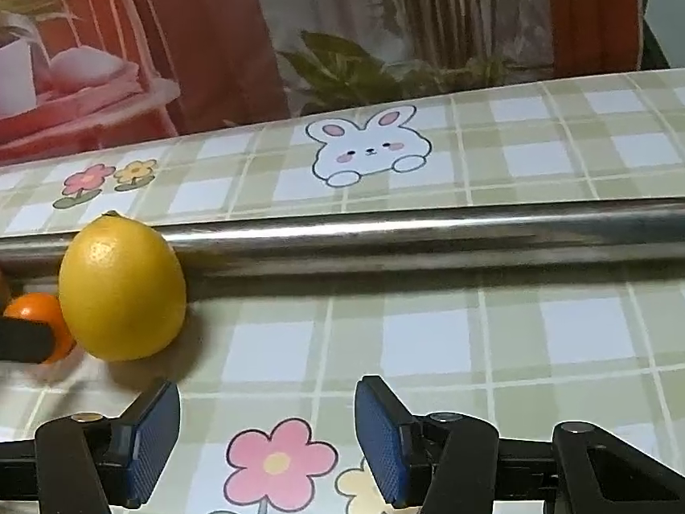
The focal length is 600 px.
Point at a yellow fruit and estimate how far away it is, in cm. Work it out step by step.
Pixel: (122, 288)
Edges: (102, 214), (139, 357)
Span in pixels = √((139 − 102)² + (357 − 214)²) = 148 px
Actual span ≈ 6.5 cm
Depth = focal length × actual span ÷ span in pixels = 600 × 6.5 ÷ 148 = 26.4 cm
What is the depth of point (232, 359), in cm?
25.8
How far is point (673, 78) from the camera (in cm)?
34.7
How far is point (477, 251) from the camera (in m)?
0.245
